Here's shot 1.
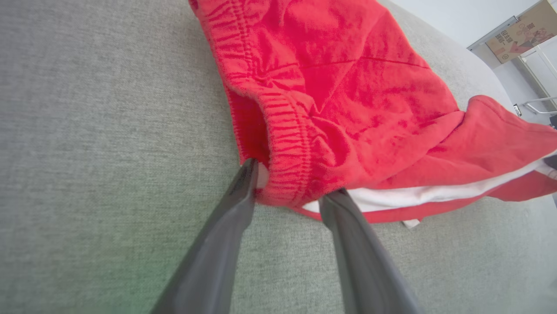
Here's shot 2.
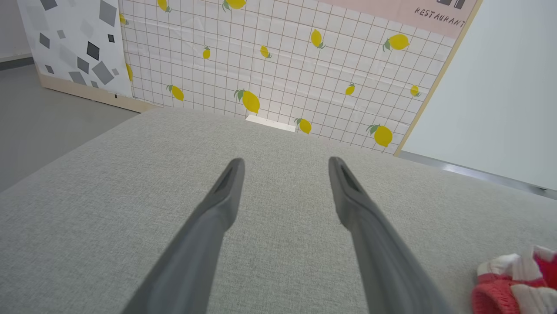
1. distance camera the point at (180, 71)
901 millimetres
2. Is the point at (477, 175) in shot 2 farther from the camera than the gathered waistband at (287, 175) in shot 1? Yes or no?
yes
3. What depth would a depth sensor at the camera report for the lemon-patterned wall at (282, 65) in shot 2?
821 millimetres
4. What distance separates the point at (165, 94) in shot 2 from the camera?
973 millimetres
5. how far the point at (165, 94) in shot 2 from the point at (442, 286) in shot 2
1104 millimetres
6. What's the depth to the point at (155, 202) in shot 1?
99 millimetres
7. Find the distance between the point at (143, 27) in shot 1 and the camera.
122 millimetres
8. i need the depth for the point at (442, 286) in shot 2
194 millimetres
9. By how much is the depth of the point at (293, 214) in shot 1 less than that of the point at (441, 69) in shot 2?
617 millimetres
